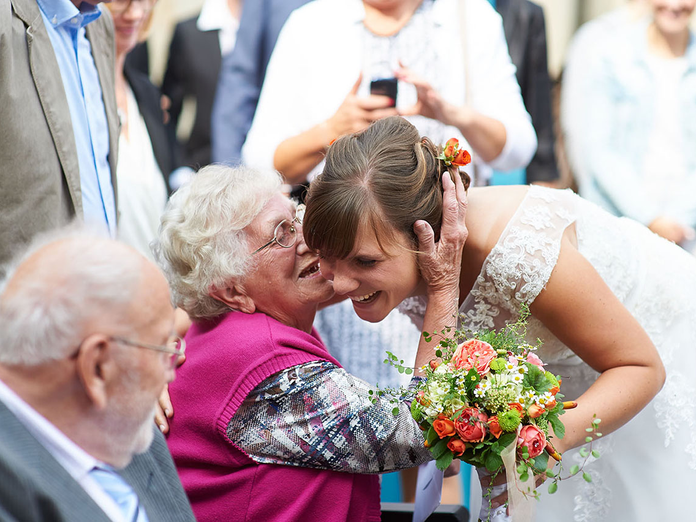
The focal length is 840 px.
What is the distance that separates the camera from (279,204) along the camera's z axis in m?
2.38

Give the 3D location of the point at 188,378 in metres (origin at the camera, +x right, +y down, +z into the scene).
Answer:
(-0.41, 0.30, 2.16)

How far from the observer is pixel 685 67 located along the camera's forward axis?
4619mm

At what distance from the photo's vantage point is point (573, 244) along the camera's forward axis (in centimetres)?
237

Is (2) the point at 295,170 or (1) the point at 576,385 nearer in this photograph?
(1) the point at 576,385

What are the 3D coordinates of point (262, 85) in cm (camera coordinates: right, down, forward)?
(-43, -89, 427)

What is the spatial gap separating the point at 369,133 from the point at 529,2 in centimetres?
258

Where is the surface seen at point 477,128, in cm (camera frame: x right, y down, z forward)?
(53, -54, 341)

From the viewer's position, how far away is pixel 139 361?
1.49 metres

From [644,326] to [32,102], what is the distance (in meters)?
1.96

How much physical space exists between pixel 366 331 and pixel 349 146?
5.00 ft

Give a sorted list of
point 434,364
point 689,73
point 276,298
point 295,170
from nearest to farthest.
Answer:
point 434,364
point 276,298
point 295,170
point 689,73

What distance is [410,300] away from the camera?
2605mm

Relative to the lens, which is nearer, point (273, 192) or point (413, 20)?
point (273, 192)

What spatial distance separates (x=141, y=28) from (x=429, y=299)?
2684 mm

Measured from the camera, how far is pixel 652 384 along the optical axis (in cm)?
219

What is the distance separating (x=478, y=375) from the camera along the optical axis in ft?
6.03

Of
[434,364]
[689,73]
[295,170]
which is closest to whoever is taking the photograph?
[434,364]

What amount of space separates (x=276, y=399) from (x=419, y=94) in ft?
5.37

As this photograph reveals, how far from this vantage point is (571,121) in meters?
4.82

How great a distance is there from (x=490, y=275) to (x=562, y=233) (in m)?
0.23

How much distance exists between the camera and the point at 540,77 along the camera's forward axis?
4410 millimetres

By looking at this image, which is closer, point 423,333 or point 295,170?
point 423,333
